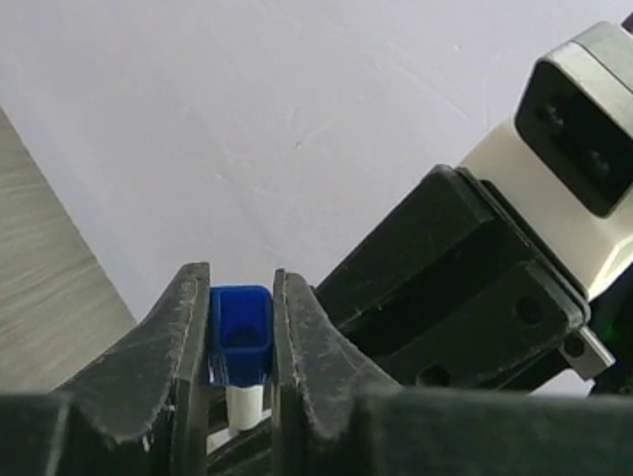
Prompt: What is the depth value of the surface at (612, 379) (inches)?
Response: 11.4 inches

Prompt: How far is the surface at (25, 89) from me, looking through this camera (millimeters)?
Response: 664 millimeters

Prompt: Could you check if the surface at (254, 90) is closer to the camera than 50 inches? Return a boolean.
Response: true

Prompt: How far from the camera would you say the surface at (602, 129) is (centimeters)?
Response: 19.0 centimeters

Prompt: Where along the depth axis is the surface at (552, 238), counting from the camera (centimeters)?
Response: 21.9 centimeters

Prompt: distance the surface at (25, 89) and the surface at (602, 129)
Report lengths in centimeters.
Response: 61.2 centimeters

